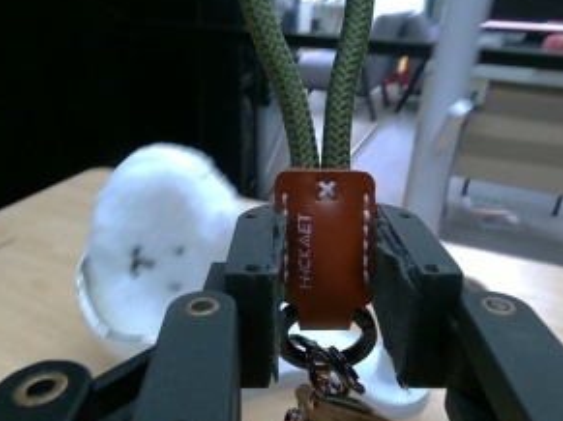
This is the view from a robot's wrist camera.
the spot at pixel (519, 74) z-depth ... 129 centimetres
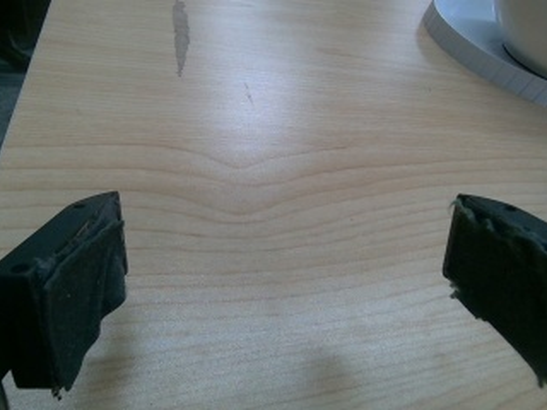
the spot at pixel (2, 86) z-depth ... 118 centimetres
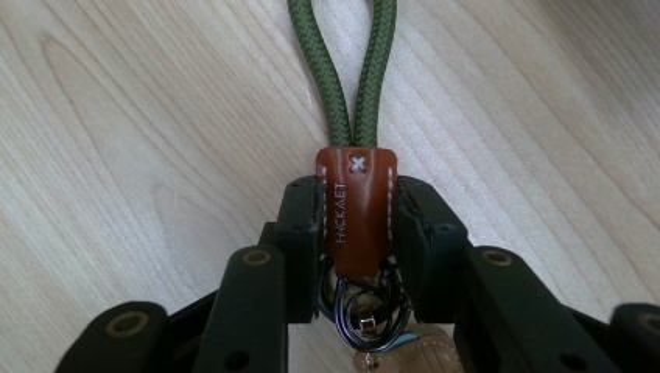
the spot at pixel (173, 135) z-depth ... 11 centimetres
